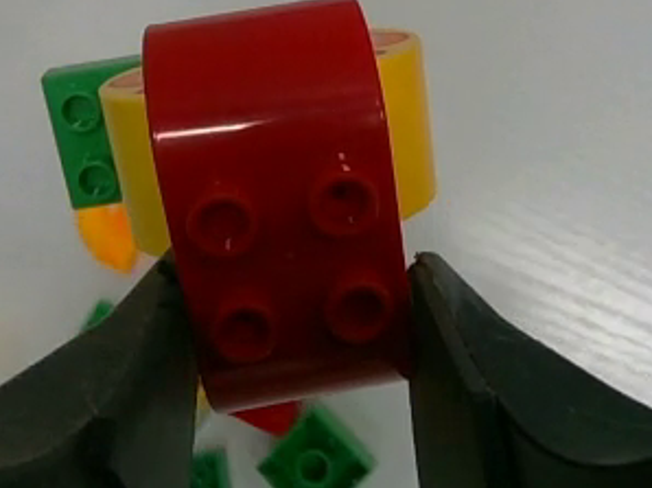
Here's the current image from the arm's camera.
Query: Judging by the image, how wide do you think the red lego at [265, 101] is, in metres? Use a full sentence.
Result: To fit around the red lego at [265, 101], the fingers should spread 0.031 metres.
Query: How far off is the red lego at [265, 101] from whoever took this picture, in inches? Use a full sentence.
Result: The red lego at [265, 101] has a depth from the camera of 4.6 inches.
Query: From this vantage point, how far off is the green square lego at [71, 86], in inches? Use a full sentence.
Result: Relative to the camera, the green square lego at [71, 86] sits at a depth of 7.3 inches.
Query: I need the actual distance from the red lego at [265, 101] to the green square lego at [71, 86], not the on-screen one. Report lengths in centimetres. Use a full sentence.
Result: The green square lego at [71, 86] lies at a distance from the red lego at [265, 101] of about 8.4 centimetres.
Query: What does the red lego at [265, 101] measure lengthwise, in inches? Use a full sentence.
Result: End to end, the red lego at [265, 101] spans about 2.3 inches.
